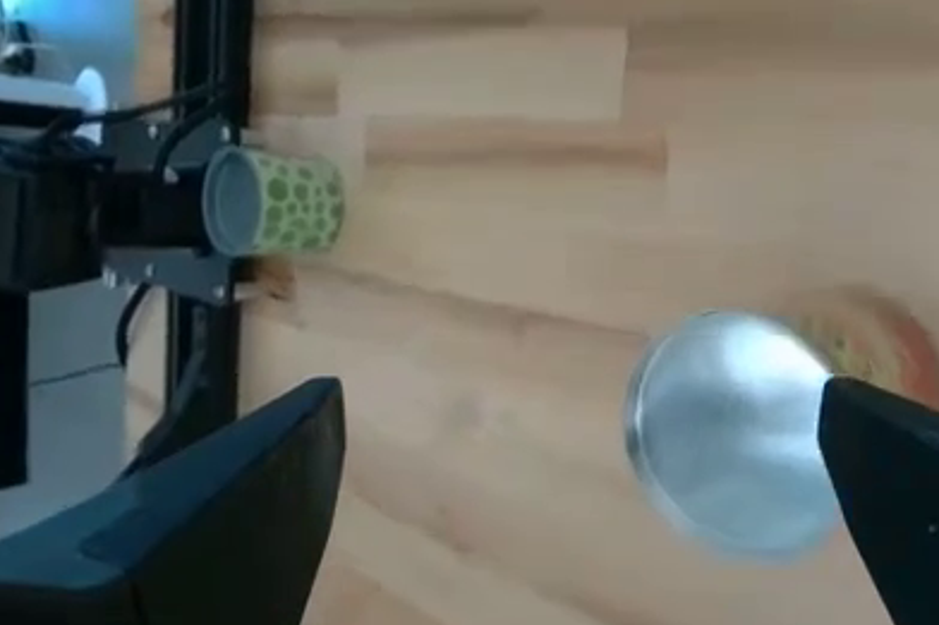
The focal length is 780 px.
The camera sees the green dotted can at (274, 197) at a depth of 43.9 cm.
To grasp the green dotted can at (274, 197), the gripper must open about 5.5 cm.
Measured end to end, the green dotted can at (274, 197) is approximately 8.2 cm.
